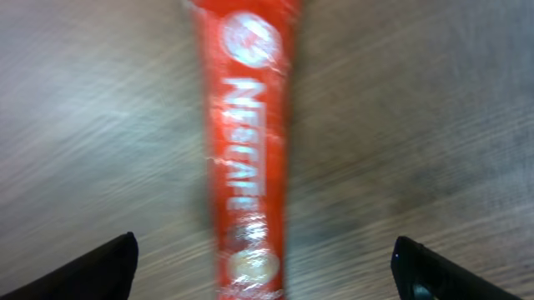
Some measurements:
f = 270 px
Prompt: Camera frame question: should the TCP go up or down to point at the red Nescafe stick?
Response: Up.

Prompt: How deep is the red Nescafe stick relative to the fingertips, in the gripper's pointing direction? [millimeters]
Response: Roughly 29 mm.

